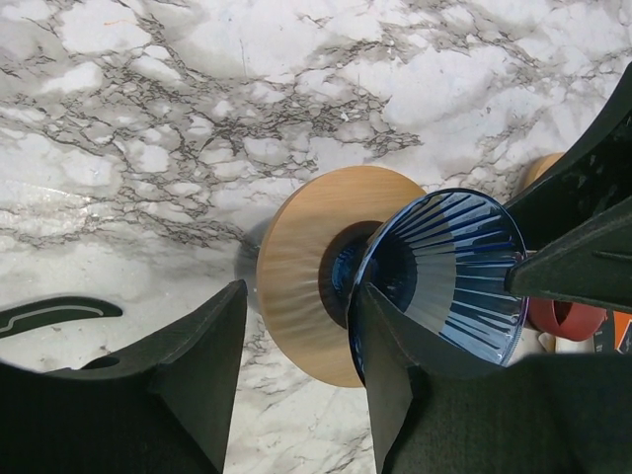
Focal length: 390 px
The left/right gap between the gripper fingers and the red-rimmed cup measures 23 centimeters right.
The red-rimmed cup is at a depth of 33 centimeters.
